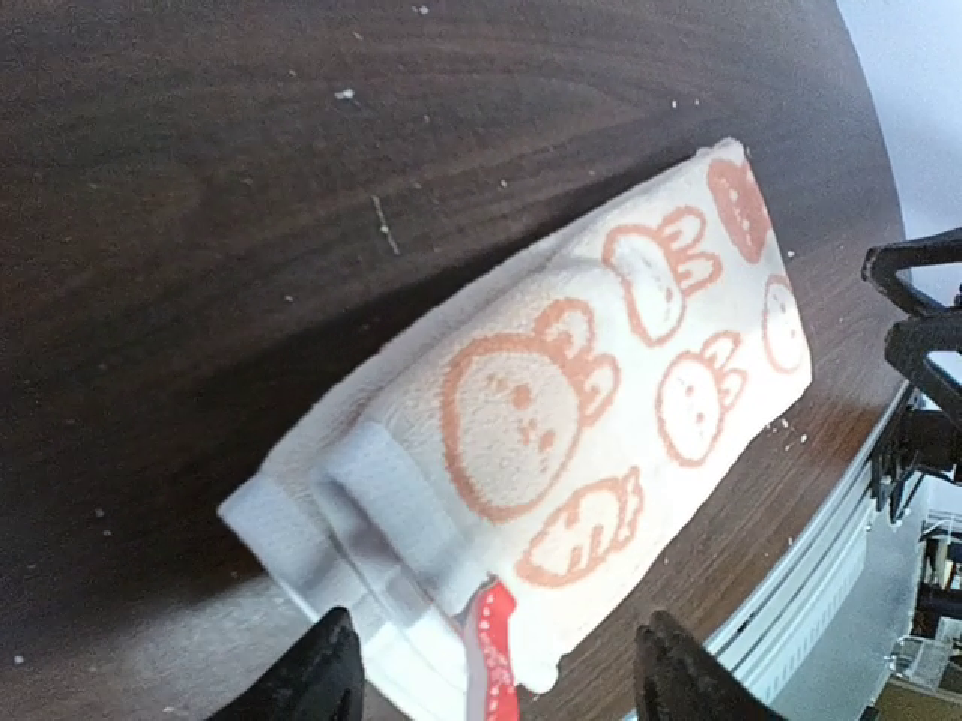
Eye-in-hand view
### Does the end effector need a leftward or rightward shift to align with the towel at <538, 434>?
Confirmed: right.

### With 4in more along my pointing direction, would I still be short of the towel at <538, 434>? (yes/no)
no

